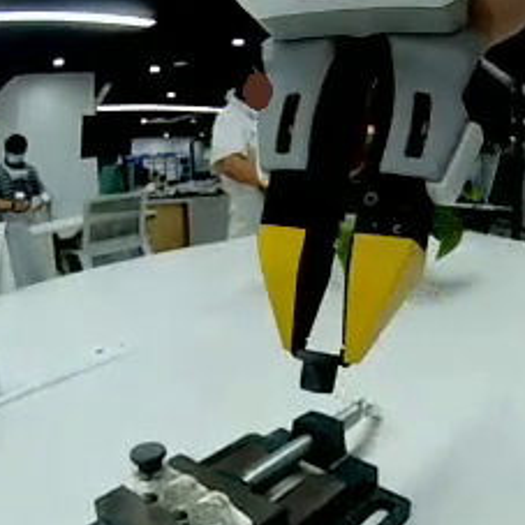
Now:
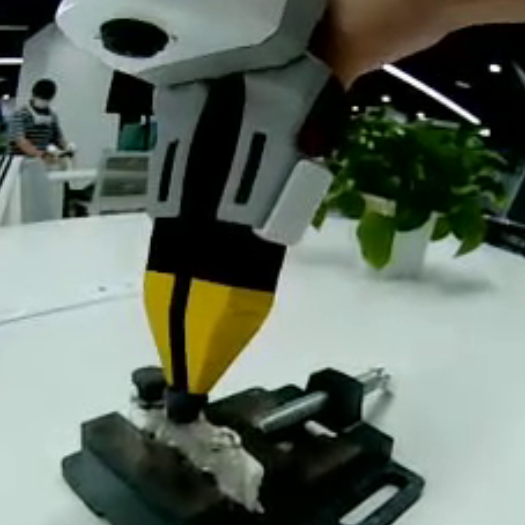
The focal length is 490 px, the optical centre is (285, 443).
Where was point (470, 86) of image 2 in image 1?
hidden
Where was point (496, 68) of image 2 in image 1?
hidden
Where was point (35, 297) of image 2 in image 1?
[38, 368]
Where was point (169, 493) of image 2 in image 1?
out of view
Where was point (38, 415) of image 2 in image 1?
[55, 488]
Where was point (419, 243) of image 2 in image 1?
hidden
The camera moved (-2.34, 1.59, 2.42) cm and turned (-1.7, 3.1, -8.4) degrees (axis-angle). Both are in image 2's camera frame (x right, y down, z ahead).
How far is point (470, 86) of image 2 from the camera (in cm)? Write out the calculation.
Match in image 1: hidden, so can't triangulate
Depth by eye: about 417.6 cm
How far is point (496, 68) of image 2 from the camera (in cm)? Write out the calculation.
Match in image 1: hidden, so can't triangulate
Depth by eye: about 380.3 cm
